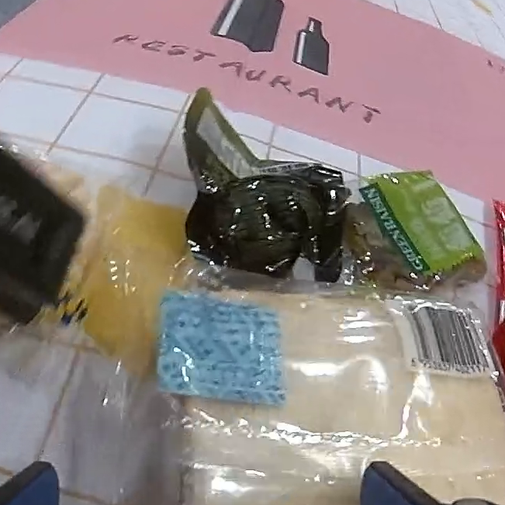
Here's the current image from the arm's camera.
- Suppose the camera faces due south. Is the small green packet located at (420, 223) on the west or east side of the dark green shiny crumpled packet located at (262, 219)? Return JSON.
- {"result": "west"}
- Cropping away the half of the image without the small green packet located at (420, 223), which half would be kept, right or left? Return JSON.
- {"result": "right"}
